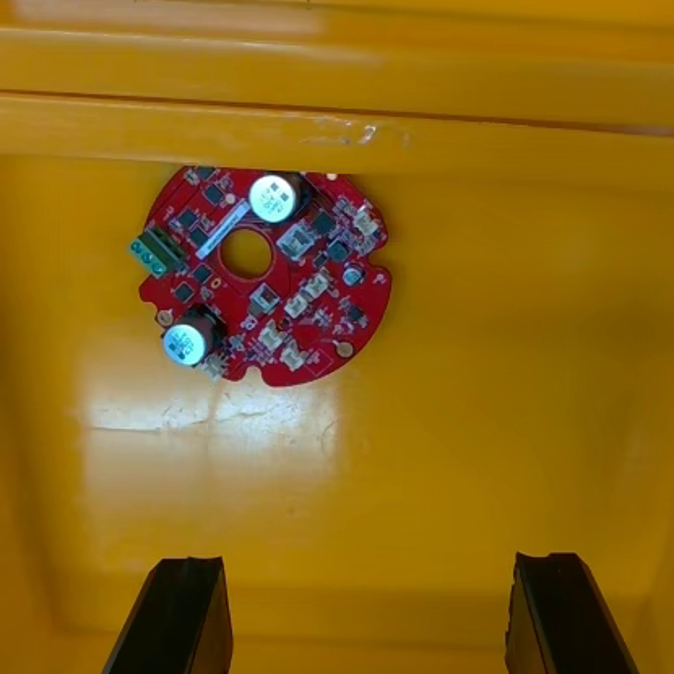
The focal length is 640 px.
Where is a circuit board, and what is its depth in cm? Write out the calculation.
Location: (320, 296)
Edges: (148, 270), (390, 285)
Span in the image = √((390 − 148)² + (285 − 270)²) = 242 px
Actual span ≈ 8.6 cm
Depth = focal length × actual span / span in the image = 640 × 8.6 / 242 = 22.7 cm
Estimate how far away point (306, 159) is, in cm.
15.8
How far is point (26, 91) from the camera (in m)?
0.15
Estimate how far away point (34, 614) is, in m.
0.31
